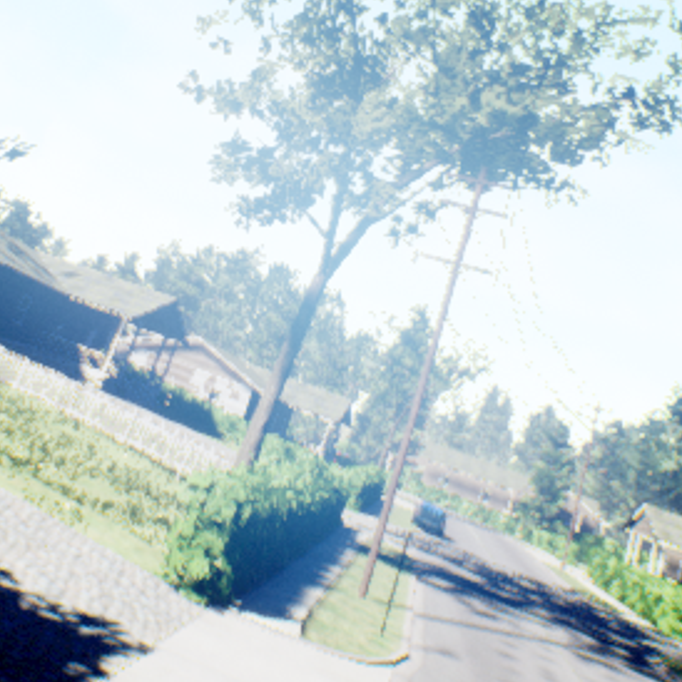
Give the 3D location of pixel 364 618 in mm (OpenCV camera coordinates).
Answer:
(407, 5821, 19582)

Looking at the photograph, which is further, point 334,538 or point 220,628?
point 334,538

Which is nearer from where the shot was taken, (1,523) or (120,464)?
(1,523)

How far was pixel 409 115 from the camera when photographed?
31053 mm

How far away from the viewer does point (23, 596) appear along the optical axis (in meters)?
11.7

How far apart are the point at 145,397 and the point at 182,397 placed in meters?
7.52

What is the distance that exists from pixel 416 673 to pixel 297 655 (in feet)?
10.8

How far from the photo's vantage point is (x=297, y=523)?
22.3 m

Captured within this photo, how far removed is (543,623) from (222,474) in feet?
62.8

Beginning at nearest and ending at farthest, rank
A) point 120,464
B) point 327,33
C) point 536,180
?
point 327,33 < point 120,464 < point 536,180

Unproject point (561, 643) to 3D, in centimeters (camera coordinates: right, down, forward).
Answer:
(671, 894, 2837)

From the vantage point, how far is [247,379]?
6038 centimetres

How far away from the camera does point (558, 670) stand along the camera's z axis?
2337 centimetres

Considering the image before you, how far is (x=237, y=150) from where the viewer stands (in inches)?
993

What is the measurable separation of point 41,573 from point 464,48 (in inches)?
666

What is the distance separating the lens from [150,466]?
29.4m

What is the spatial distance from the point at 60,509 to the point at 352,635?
6312 mm

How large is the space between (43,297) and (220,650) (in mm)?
36322

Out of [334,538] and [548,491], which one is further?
[548,491]

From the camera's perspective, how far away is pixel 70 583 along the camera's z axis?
517 inches

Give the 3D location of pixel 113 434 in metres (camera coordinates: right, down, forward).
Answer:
(-8.88, 3.32, 31.68)

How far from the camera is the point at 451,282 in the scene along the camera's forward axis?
22756 millimetres

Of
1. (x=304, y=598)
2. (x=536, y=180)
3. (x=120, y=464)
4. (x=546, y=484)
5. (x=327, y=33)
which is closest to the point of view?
(x=304, y=598)
